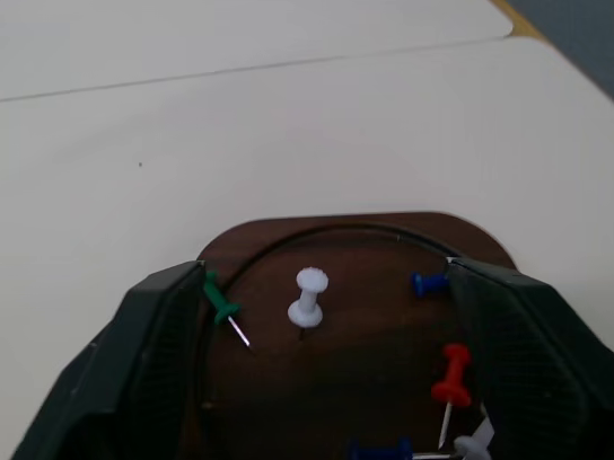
Check whether the distance from the camera to the green pin seen at (220, 302) is below 9 cm. no
Check whether the distance from the camera to the spot at pixel (70, 377) is below 10 cm. yes
Check whether the distance from the camera to the spot at pixel (246, 308) is below 20 cm. yes
Check whether the distance from the camera to the spot at pixel (295, 368) is below 30 cm. yes
